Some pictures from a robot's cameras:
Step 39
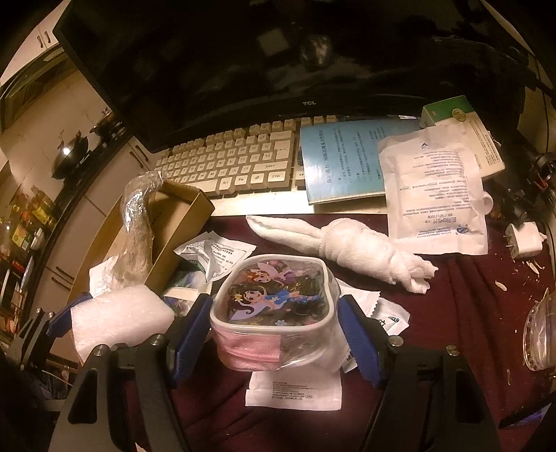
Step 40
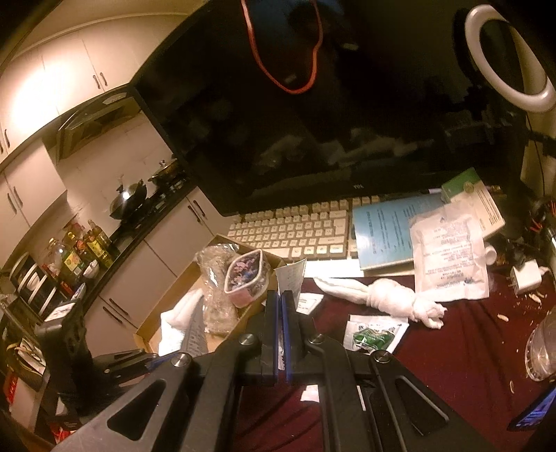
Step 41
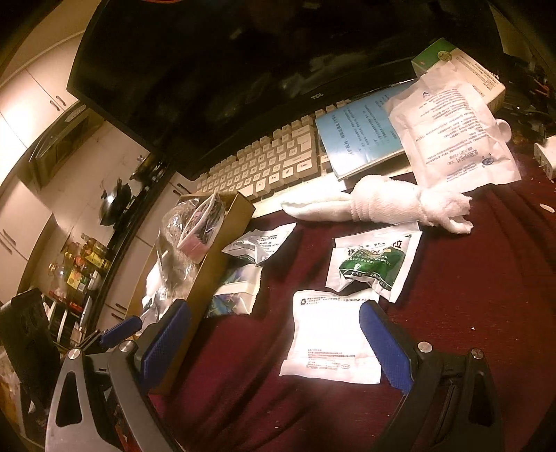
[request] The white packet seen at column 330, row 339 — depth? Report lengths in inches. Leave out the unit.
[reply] 5.6
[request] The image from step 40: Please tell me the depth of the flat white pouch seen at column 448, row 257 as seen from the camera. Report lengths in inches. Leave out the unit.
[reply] 8.5
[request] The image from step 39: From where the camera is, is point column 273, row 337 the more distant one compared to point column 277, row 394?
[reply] No
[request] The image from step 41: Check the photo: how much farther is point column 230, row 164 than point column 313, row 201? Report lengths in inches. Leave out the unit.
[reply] 7.4
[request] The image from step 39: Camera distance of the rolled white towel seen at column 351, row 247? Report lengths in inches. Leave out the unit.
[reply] 6.6
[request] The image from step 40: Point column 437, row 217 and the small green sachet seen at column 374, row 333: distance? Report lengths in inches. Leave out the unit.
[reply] 7.3
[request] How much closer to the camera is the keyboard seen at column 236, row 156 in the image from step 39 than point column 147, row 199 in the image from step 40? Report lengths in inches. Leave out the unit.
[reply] 40.1
